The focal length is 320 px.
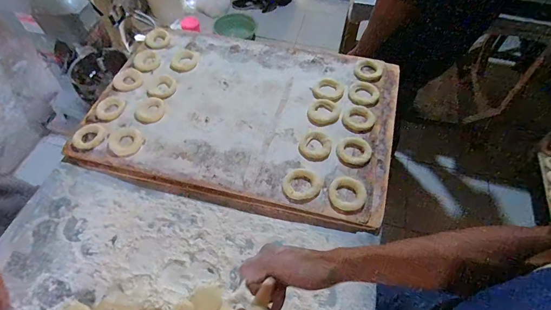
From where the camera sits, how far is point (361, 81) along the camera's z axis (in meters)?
0.72

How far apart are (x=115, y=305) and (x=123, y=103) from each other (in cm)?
41.3

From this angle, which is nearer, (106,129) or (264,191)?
(264,191)

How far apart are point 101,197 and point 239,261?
0.29m

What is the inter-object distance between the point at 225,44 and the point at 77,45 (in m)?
1.15

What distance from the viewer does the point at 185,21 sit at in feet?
7.47

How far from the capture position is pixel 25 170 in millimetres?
1666

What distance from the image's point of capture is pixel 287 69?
2.470 ft

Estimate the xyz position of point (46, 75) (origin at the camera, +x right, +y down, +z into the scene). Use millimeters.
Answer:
(-1200, -418, 1695)

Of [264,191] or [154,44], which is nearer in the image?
[264,191]

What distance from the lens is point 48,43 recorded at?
1504 millimetres

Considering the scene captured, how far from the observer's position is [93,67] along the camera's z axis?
1.65 meters

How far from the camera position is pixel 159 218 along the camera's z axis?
1.887ft

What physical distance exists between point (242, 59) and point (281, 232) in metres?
0.43

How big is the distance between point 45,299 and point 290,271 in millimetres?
409

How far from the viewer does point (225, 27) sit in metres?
2.16

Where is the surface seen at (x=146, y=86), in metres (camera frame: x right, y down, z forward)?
(-0.289, -0.152, 0.725)

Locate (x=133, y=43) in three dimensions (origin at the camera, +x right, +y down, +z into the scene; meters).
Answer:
(-0.877, -0.687, 1.999)

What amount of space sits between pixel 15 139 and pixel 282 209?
5.663 ft

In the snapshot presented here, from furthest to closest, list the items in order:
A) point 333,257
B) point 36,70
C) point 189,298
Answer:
point 36,70 > point 189,298 > point 333,257

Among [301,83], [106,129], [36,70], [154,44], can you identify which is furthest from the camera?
[36,70]

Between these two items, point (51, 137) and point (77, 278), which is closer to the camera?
point (77, 278)

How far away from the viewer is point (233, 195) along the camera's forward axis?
1.919 ft
